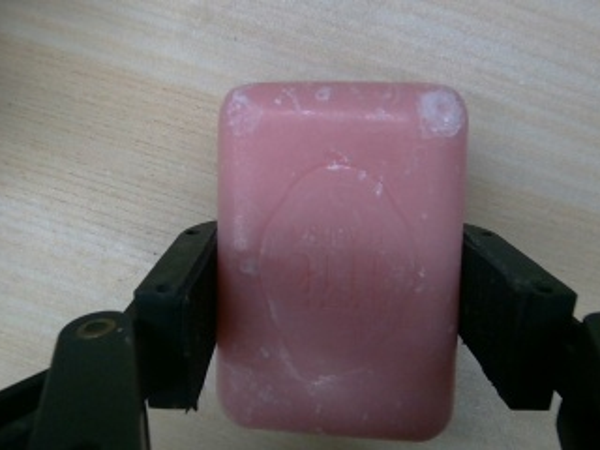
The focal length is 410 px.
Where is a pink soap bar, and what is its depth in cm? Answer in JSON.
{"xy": [342, 152], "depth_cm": 7.6}
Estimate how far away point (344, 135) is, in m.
0.076
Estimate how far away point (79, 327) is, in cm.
6.7
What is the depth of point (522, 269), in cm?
7.3
